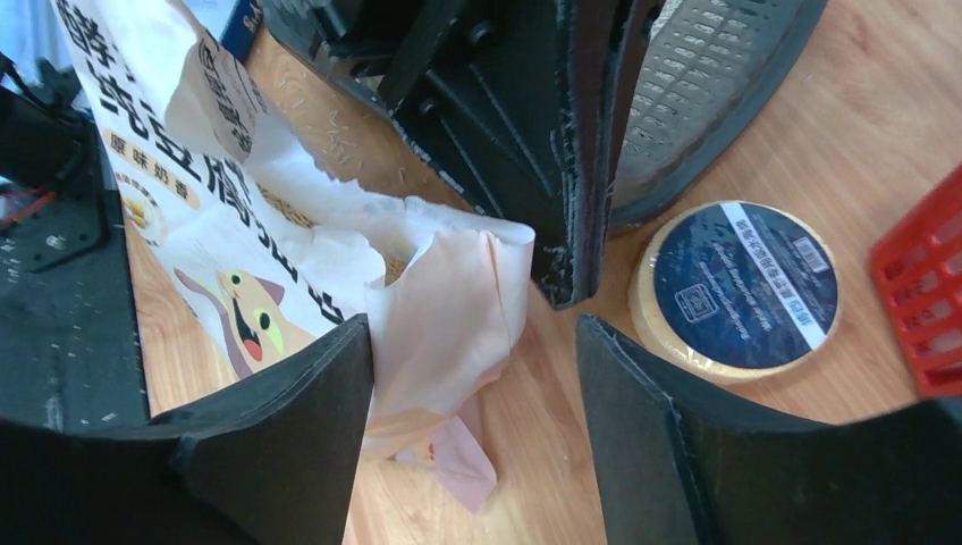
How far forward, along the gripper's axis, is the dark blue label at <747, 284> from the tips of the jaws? 3.3 inches
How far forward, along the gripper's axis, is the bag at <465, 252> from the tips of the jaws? 0.4 inches
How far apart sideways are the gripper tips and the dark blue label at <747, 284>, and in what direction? Right 6.1 inches
